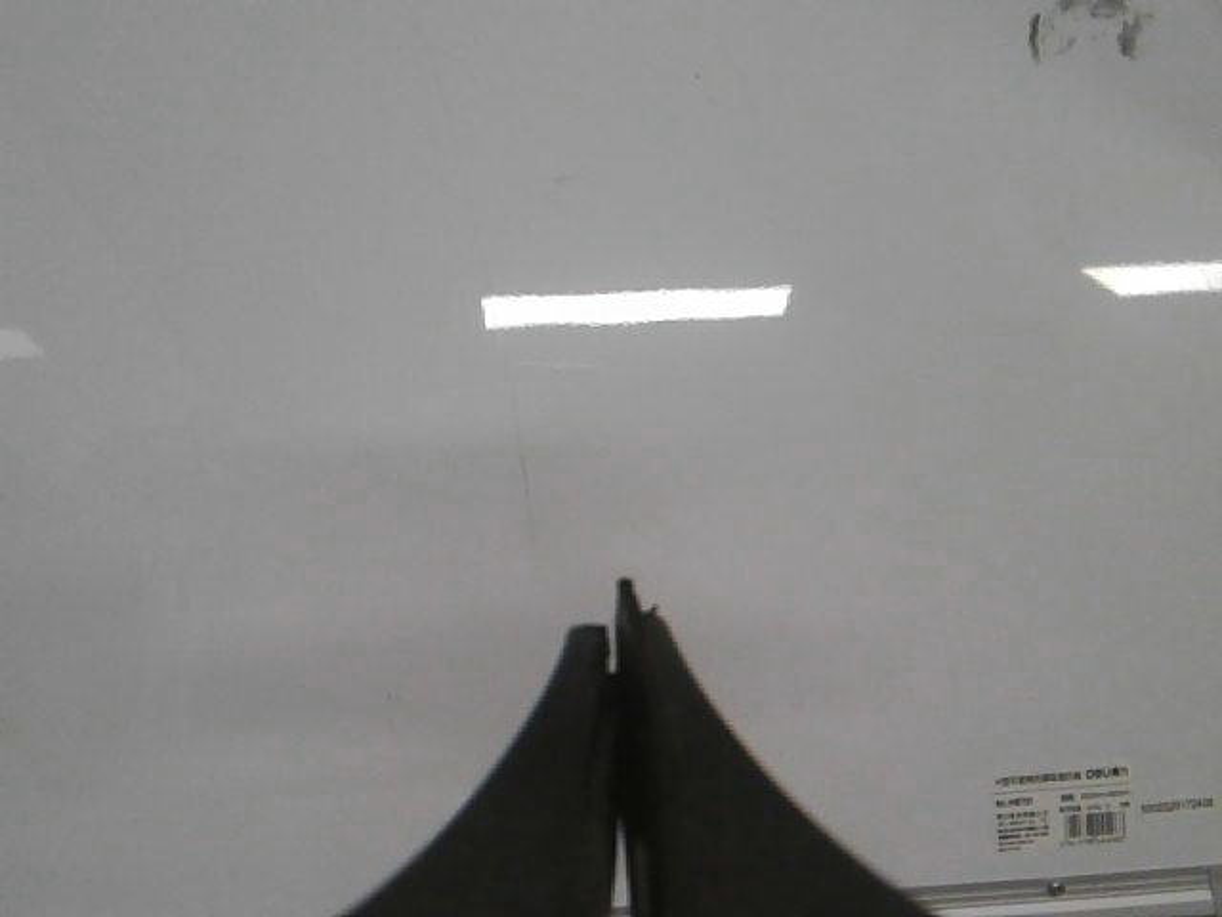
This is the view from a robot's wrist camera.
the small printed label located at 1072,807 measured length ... 4.8 cm
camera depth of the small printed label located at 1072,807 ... 33.0 cm
